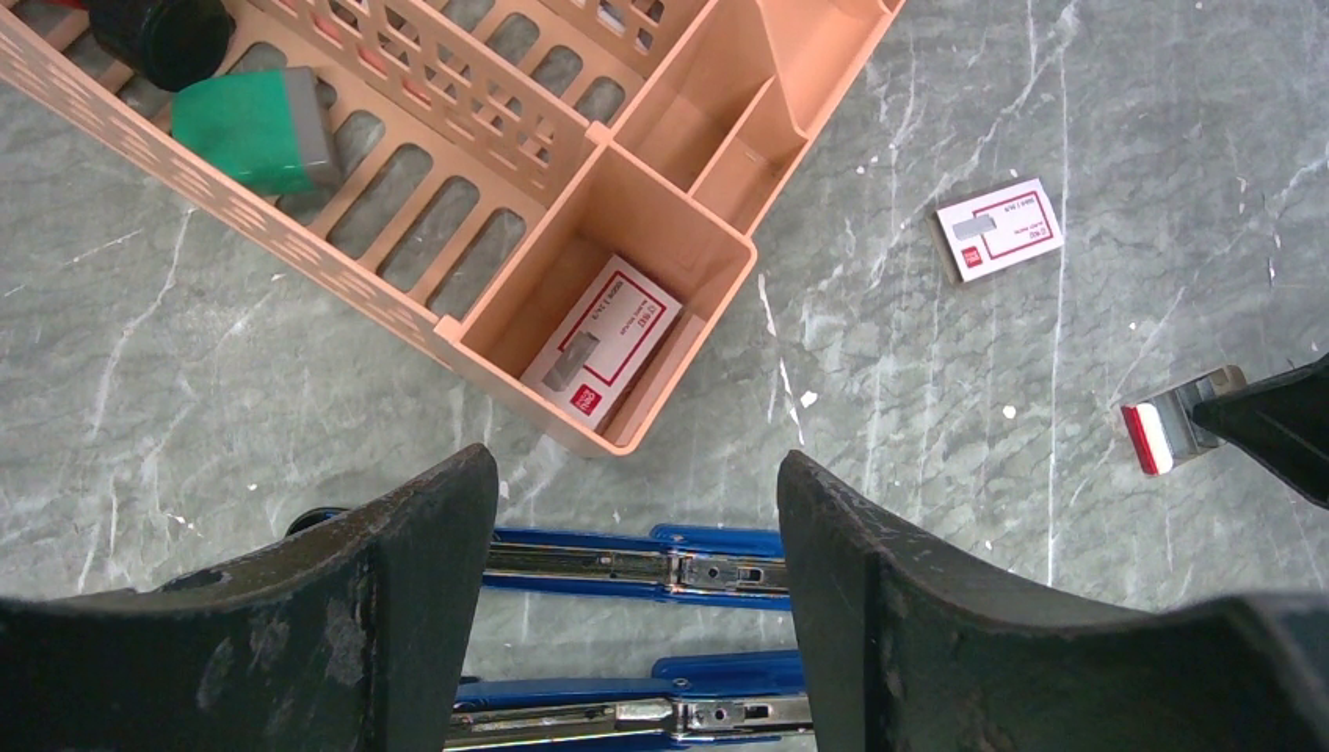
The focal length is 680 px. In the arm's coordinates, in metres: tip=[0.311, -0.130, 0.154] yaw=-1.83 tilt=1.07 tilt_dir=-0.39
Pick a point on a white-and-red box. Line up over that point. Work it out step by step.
White-and-red box: pixel (597, 351)
Spot straight below the gripper: (568, 476)
Gap right in the image ≈ 0.009 m
Gap up in the image ≈ 0.051 m
Image right, in the arm's axes = (cos(yaw), sin(yaw)) = (cos(-1.83), sin(-1.83)) = (-0.256, -0.967)
Image up, in the arm's axes = (-sin(yaw), cos(yaw)) = (0.967, -0.256)
Move = gap right × image right + gap up × image up = 0.009 × (-0.256, -0.967) + 0.051 × (0.967, -0.256) = (0.047, -0.022) m
Goal = tip + move = (0.311, -0.130) + (0.047, -0.022) = (0.358, -0.152) m
Distance to move = √(0.047² + (-0.022)²) = 0.052 m
Lined up already (within 0.02 m)? 0.052 ≥ 0.02, so no
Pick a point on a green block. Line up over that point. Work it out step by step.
Green block: pixel (246, 116)
Spot straight below the gripper: (568, 476)
Gap right in the image ≈ -0.128 m
Gap up in the image ≈ 0.131 m
Image right, in the arm's axes = (cos(yaw), sin(yaw)) = (cos(-1.83), sin(-1.83)) = (-0.256, -0.967)
Image up, in the arm's axes = (-sin(yaw), cos(yaw)) = (0.967, -0.256)
Move = gap right × image right + gap up × image up = -0.128 × (-0.256, -0.967) + 0.131 × (0.967, -0.256) = (0.159, 0.090) m
Goal = tip + move = (0.311, -0.130) + (0.159, 0.090) = (0.470, -0.040) m
Distance to move = √(0.159² + 0.090²) = 0.183 m
Lined up already (within 0.02 m)? 0.183 ≥ 0.02, so no
